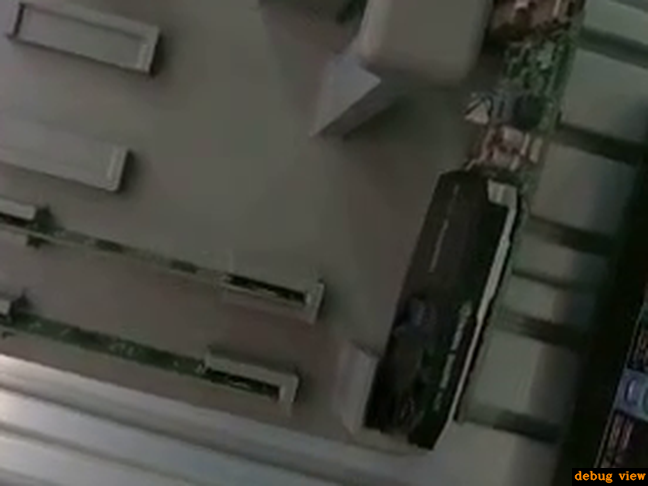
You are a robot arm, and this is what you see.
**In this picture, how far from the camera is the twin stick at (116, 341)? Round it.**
around 35 cm

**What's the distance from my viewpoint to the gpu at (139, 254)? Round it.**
around 35 cm

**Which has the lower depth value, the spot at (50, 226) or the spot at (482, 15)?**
the spot at (482, 15)

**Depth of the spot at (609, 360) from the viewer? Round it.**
around 38 cm

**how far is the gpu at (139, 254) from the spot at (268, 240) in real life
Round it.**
around 5 cm

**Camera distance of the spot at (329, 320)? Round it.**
around 36 cm

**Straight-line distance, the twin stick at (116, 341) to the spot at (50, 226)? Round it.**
around 5 cm

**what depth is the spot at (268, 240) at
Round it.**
around 36 cm

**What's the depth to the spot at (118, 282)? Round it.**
around 35 cm

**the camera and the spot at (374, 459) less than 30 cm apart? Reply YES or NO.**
NO

